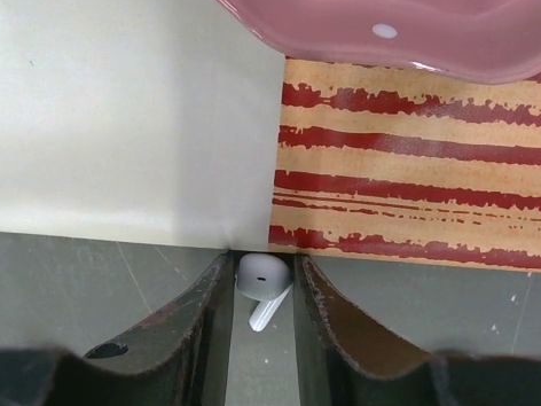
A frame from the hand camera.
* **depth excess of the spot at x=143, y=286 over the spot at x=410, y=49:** 2 inches
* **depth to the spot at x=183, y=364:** 3 inches
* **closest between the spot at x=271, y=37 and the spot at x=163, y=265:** The spot at x=271, y=37
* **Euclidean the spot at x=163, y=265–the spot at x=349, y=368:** 4 inches
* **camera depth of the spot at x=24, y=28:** 5 inches
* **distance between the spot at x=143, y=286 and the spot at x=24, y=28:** 3 inches
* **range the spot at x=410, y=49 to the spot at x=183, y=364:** 3 inches
